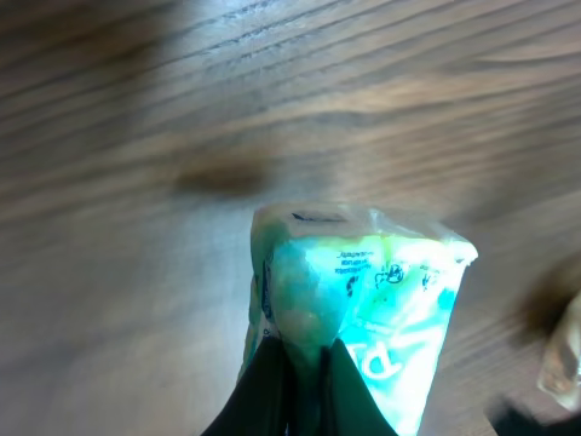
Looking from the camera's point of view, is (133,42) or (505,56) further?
(505,56)

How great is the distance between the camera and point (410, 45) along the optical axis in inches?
5.66

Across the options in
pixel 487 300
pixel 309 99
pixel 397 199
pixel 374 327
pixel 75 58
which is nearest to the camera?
pixel 374 327

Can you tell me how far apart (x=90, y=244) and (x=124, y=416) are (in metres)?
0.104

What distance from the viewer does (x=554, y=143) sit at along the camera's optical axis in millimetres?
190

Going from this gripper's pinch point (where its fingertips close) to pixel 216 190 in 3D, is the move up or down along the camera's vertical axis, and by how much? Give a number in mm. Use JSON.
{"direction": "up", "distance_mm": 44}

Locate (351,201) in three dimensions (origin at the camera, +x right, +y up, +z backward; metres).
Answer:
(0.027, 0.007, -0.171)

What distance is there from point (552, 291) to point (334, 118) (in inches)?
8.28

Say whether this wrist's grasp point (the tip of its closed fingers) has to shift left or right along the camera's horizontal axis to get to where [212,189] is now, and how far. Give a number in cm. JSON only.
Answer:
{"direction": "left", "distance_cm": 3.1}

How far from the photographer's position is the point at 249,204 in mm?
158

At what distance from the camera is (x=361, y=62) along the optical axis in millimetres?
142

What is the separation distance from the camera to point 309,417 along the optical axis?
8.1cm

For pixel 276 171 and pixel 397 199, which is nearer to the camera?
pixel 276 171

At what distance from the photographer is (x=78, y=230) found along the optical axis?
14.3 cm

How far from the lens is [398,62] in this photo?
0.479 ft

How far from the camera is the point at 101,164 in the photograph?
13.4 cm

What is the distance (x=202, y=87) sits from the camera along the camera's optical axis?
0.131 metres

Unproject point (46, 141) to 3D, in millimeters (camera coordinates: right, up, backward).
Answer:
(-77, 24, -126)

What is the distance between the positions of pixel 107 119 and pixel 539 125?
0.605 ft

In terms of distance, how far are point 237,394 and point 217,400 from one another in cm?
16.5

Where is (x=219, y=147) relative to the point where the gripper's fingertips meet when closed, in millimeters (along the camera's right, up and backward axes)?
(-27, 59, -48)

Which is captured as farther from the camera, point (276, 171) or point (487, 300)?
point (487, 300)

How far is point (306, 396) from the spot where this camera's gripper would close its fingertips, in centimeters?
1.5

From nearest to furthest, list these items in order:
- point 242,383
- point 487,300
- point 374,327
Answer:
point 242,383
point 374,327
point 487,300

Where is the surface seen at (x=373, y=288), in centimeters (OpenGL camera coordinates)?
(1.8, -1.6, -8.7)

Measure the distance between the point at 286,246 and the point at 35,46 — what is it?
9.6 cm

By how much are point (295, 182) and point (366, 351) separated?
83 millimetres
